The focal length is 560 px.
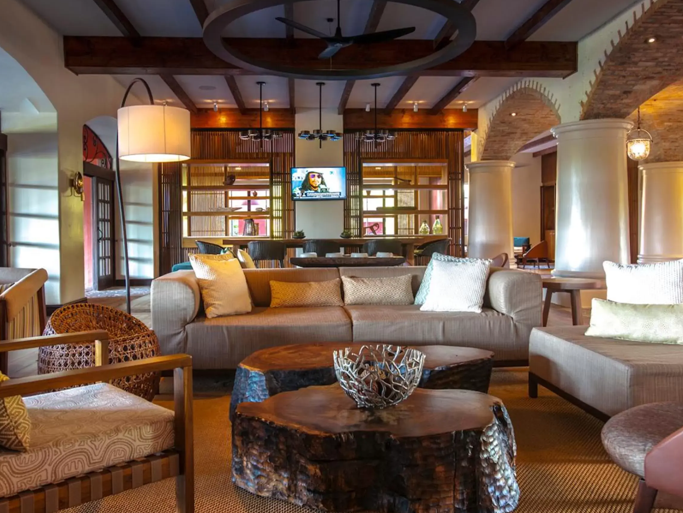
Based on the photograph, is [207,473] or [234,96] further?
[234,96]

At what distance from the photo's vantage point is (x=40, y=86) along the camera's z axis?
5863 millimetres

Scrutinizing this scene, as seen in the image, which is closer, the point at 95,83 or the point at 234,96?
the point at 95,83

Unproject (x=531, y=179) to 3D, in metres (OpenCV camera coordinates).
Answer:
(5.65, -2.30, 16.72)

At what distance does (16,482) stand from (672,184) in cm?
1175

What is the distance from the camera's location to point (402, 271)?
4.55 metres

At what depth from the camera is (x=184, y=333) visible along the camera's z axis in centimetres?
359

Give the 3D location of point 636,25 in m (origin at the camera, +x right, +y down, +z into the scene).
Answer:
(2.94, -2.30, 5.60)

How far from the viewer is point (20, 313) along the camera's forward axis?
3.94m

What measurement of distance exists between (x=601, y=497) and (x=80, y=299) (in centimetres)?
654

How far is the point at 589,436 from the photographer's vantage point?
2767mm

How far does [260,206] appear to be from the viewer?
11.1 metres

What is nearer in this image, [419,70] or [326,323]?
[326,323]

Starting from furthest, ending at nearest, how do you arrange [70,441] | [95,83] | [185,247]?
[185,247], [95,83], [70,441]

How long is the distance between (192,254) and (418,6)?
2549 millimetres

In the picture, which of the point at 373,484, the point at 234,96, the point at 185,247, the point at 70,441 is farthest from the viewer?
the point at 185,247

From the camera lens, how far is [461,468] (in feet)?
6.22

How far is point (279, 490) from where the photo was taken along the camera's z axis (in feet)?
6.75

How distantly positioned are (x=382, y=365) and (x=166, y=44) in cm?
563

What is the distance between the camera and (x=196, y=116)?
10.6 meters

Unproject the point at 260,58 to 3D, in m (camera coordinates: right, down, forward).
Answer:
(-0.97, -2.36, 6.57)

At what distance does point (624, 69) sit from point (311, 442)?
6108 millimetres

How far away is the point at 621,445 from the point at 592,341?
1.31 m
